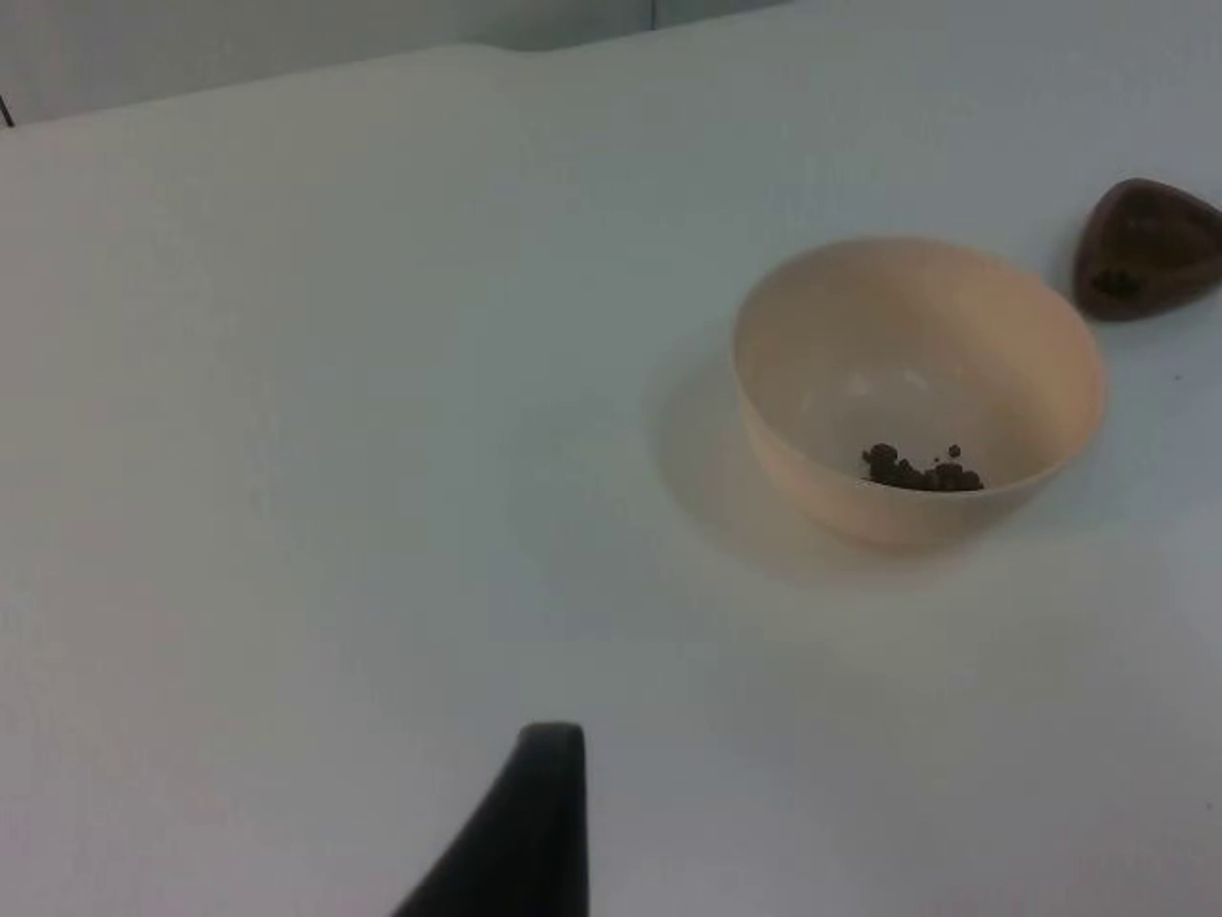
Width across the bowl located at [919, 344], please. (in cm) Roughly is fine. 14
